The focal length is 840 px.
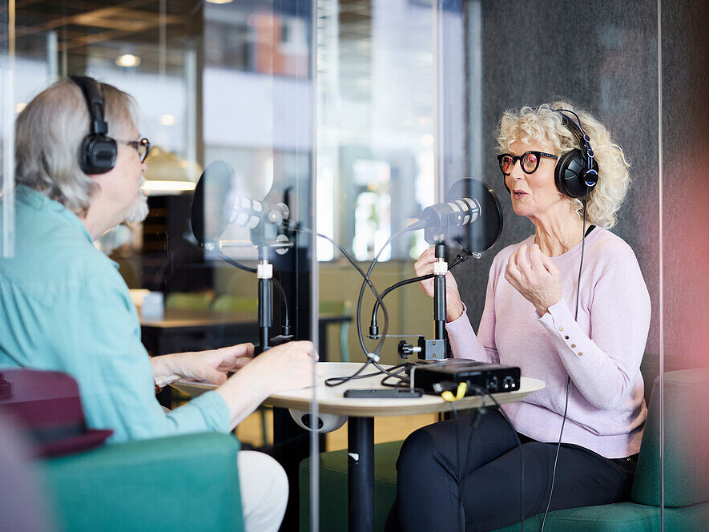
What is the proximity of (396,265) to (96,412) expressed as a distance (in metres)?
0.80

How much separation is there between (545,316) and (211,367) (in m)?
0.68

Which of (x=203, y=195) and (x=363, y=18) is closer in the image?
(x=203, y=195)

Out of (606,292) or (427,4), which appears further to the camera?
(427,4)

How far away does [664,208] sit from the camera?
2.07m

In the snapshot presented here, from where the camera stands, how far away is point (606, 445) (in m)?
1.86

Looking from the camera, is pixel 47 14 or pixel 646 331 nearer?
pixel 646 331

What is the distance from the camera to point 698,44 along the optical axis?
6.92 feet

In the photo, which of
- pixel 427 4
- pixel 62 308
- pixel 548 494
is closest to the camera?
pixel 62 308

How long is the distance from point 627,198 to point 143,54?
2.62m

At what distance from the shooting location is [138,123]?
1615 millimetres

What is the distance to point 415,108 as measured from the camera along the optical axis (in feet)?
8.14

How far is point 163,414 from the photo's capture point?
1401 millimetres

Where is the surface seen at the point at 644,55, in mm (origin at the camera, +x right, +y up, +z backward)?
(730, 530, -2091)

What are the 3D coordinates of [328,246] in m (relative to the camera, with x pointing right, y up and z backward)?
(-0.06, 0.05, -2.01)

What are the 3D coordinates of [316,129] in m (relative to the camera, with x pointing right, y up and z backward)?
(-0.09, 0.33, -2.04)

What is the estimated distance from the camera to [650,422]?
6.28ft

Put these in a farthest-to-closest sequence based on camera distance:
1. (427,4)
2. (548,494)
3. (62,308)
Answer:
(427,4) > (548,494) > (62,308)

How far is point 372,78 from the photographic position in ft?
9.43

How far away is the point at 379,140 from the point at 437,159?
0.76 meters

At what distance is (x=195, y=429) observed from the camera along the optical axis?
4.64ft

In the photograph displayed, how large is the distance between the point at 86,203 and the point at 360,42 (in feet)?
5.30

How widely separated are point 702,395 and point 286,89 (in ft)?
4.19
